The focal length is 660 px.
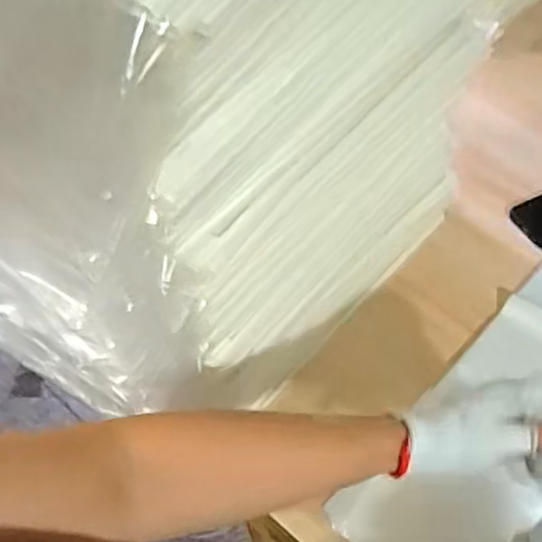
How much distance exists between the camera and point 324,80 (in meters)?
0.469

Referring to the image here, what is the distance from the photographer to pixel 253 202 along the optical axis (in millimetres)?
464

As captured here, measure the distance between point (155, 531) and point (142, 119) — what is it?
0.781ft

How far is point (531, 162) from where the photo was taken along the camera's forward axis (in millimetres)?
886

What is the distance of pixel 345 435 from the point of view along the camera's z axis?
446 mm

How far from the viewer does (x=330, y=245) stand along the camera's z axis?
0.606 m

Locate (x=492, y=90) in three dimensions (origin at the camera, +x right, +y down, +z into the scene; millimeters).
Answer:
(315, -246, 965)

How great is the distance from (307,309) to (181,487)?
262mm

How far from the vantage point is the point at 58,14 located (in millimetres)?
286

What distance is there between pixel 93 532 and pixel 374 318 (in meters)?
0.433

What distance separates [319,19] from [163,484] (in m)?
0.295

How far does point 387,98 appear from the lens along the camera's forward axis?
1.839ft

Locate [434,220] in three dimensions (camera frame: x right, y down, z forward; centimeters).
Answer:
(20.1, -5.7, 81.1)

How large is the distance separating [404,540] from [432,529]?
35 millimetres

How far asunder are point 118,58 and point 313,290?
0.346m

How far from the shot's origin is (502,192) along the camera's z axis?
85.4 cm

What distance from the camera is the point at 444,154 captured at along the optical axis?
2.395 ft

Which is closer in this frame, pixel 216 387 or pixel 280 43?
pixel 280 43

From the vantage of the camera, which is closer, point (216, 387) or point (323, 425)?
point (323, 425)

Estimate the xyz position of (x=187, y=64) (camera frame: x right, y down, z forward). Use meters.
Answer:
(-0.034, -0.089, 0.340)
